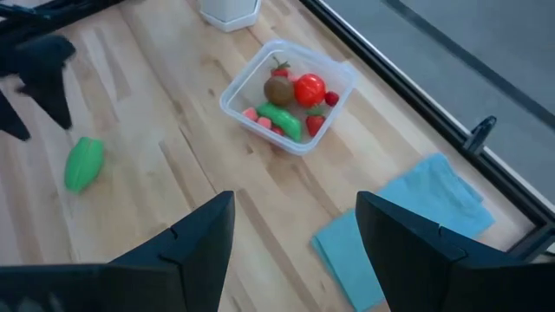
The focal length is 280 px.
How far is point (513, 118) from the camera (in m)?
1.427
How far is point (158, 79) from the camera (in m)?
0.551
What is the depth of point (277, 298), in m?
0.367
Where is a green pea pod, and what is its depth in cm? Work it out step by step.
Location: (282, 118)
Opposite edges: (262, 104), (301, 134)
Apparent size = sqrt((301 - 262)**2 + (134 - 104)**2) = 49 px
Real size ~ 8.2 cm
Distance from the camera = focal length * real size / apparent size = 280 * 8.2 / 49 = 46.9 cm
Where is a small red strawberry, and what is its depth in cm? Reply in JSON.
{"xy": [280, 70], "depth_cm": 50.7}
